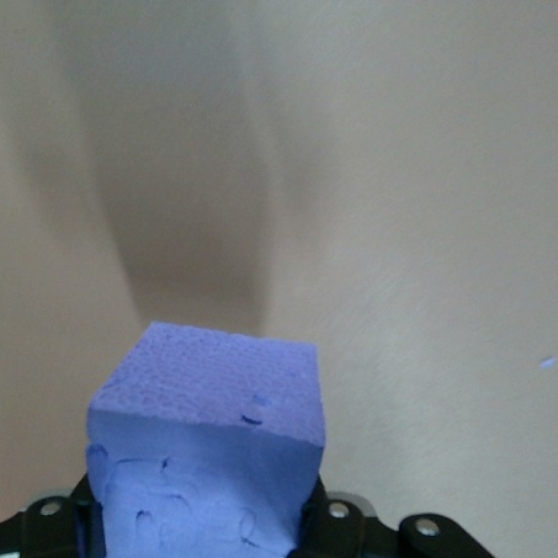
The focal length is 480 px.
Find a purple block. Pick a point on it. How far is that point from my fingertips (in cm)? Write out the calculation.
Where the fingertips would meet: pixel (207, 481), depth ~ 16.4 cm
Purple block: pixel (205, 424), depth ~ 11.4 cm
Ahead = object depth - fingertip depth = 11.4 - 16.4 = -5.0 cm
Right of the fingertips ~ 0.2 cm
Down from the fingertips ~ -3.3 cm
Distance = sqrt(ahead**2 + right**2 + down**2) = sqrt((-5.0)**2 + 0.2**2 + (-3.3)**2) = 6.0 cm
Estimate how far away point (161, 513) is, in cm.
12.3
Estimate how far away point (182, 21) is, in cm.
20.3
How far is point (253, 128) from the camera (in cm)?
21.3
